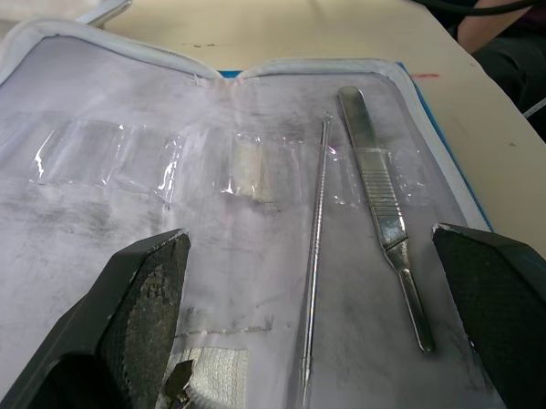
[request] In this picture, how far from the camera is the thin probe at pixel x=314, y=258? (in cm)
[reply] 9.7 centimetres
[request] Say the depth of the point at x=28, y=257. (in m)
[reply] 0.093 metres
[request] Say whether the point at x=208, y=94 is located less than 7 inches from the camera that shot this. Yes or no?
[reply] yes
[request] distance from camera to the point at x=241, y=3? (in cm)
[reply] 24.0 centimetres
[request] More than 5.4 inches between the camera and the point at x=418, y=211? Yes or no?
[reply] no
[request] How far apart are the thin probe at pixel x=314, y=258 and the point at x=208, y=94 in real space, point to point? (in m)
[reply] 0.085 metres
